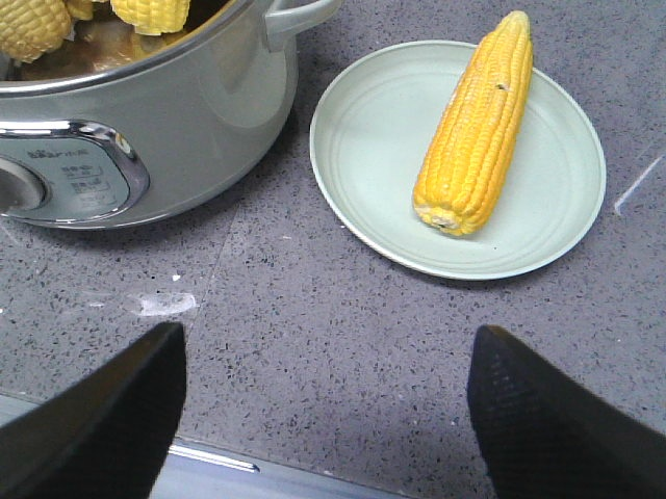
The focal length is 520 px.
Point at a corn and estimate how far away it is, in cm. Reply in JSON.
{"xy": [470, 151], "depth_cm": 31.5}
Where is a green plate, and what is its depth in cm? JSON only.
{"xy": [376, 119], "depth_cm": 37.7}
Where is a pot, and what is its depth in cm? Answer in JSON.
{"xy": [130, 145], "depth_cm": 25.0}
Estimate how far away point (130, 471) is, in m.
0.090
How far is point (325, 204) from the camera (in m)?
0.351
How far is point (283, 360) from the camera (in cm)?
30.0
